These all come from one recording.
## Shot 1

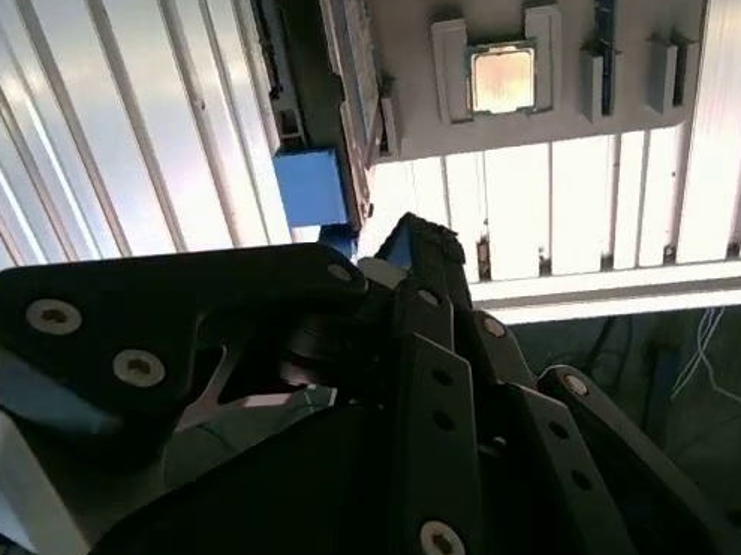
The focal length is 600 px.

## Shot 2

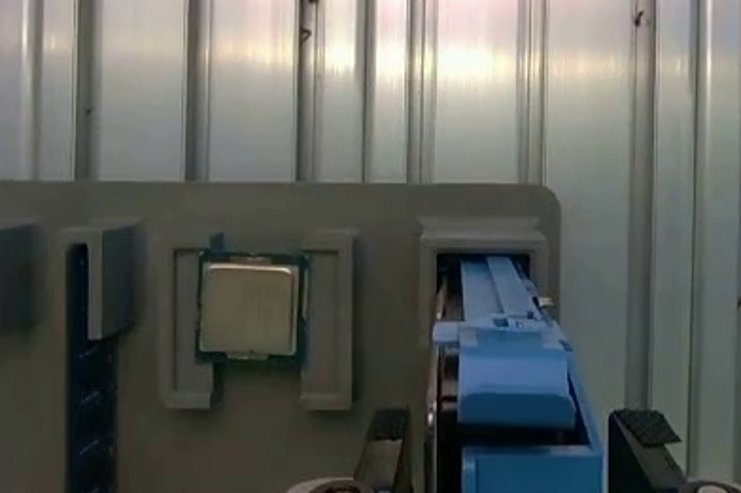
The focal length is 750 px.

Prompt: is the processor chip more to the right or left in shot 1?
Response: Right

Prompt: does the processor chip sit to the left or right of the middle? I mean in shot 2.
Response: Left

